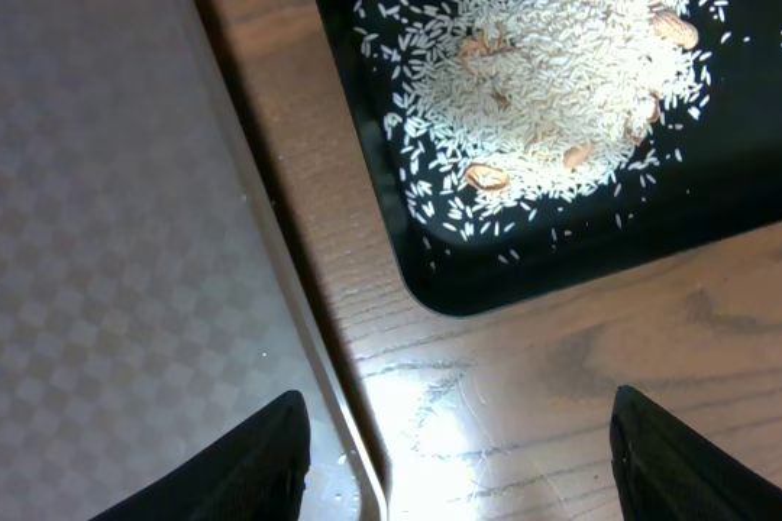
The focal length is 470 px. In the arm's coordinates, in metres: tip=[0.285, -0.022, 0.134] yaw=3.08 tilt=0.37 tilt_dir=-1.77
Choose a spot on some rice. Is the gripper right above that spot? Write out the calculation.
Rice: at (556, 102)
Where the gripper would land: (436, 308)
Error right in the picture ≈ 0.056 m
Error up in the picture ≈ 0.101 m
Picture right, in the arm's axes = (cos(yaw), sin(yaw)) = (cos(3.08), sin(3.08)) = (-0.998, 0.062)
Picture up, in the arm's axes = (-sin(yaw), cos(yaw)) = (-0.062, -0.998)
Move = error right × picture right + error up × picture up = 0.056 × (-0.998, 0.062) + 0.101 × (-0.062, -0.998) = (-0.062, -0.097) m
New position = tip + move = (0.285, -0.022) + (-0.062, -0.097) = (0.223, -0.119) m
Distance to move = √((-0.062)² + (-0.097)²) = 0.115 m
Lined up (within 0.02 m)? 0.115 ≥ 0.02, so no
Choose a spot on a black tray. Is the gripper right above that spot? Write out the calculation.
Black tray: at (469, 295)
Where the gripper would land: (436, 308)
Error right in the picture ≈ 0.016 m
Error up in the picture ≈ 0.008 m
Picture right, in the arm's axes = (cos(yaw), sin(yaw)) = (cos(3.08), sin(3.08)) = (-0.998, 0.062)
Picture up, in the arm's axes = (-sin(yaw), cos(yaw)) = (-0.062, -0.998)
Move = error right × picture right + error up × picture up = 0.016 × (-0.998, 0.062) + 0.008 × (-0.062, -0.998) = (-0.016, -0.007) m
New position = tip + move = (0.285, -0.022) + (-0.016, -0.007) = (0.269, -0.029) m
Distance to move = √((-0.016)² + (-0.007)²) = 0.017 m
Lined up (within 0.02 m)? 0.017 < 0.02, so yes
